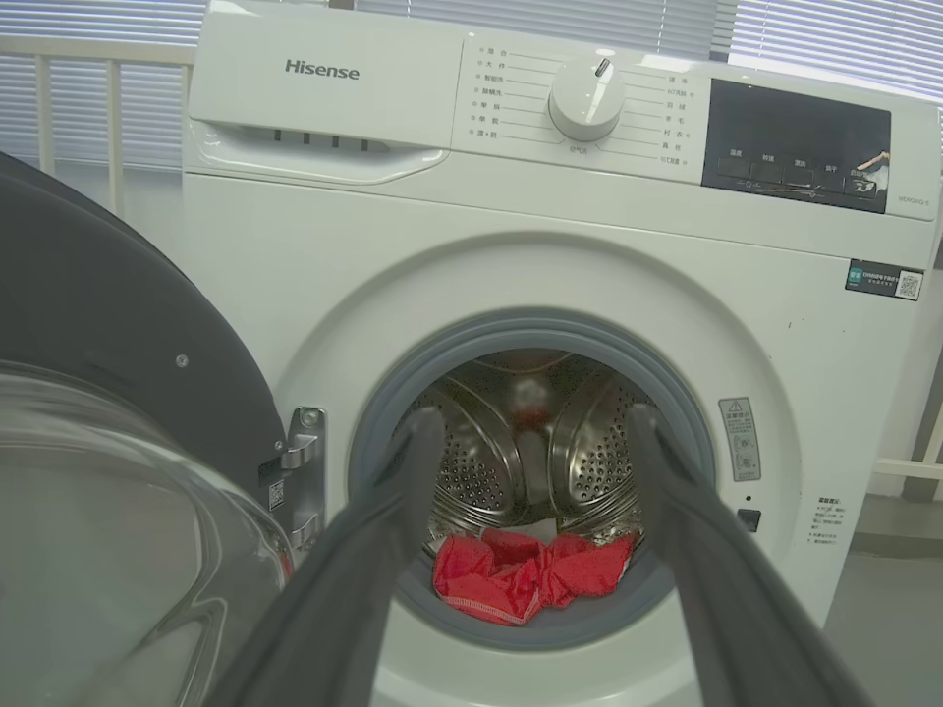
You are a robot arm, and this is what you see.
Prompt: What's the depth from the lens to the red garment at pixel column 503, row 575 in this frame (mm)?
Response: 512mm

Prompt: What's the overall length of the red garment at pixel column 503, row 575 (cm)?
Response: 19cm

